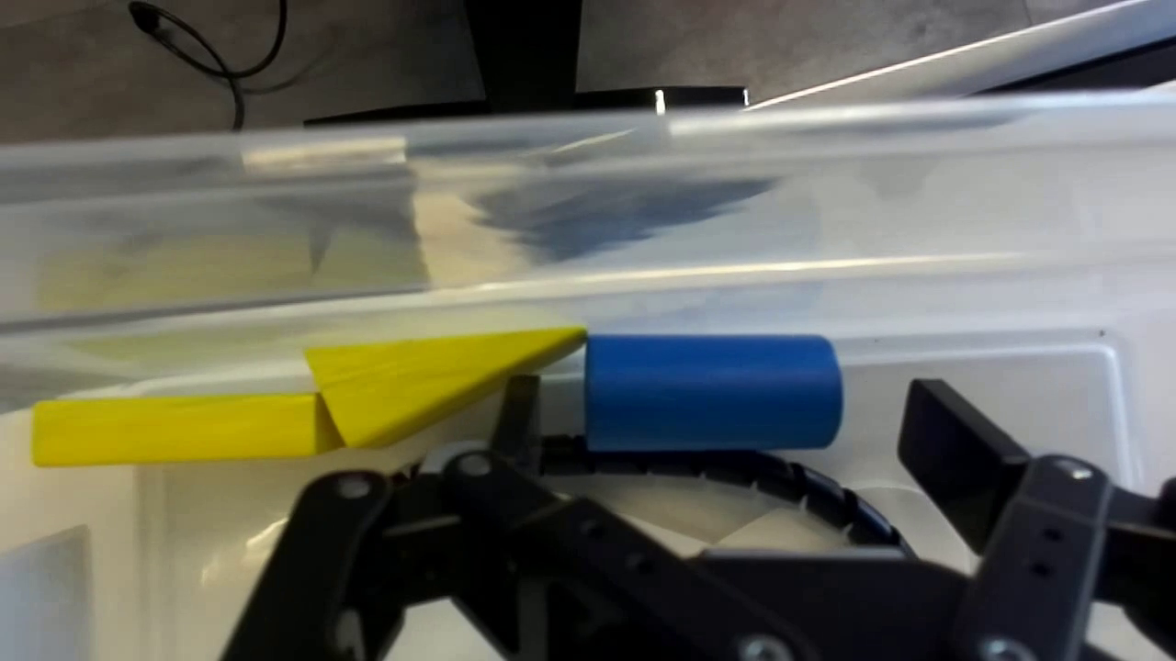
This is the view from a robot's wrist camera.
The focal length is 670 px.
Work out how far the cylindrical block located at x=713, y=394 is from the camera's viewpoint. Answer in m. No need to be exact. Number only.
0.16

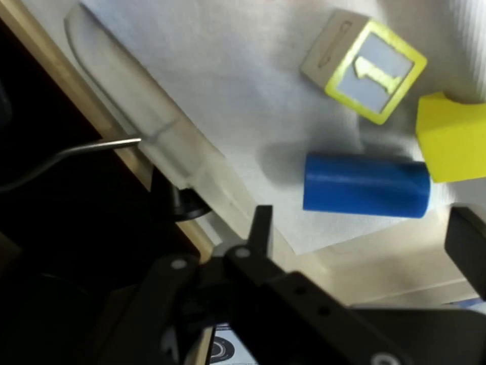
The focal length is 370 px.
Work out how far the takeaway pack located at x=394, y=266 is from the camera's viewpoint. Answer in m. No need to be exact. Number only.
0.25

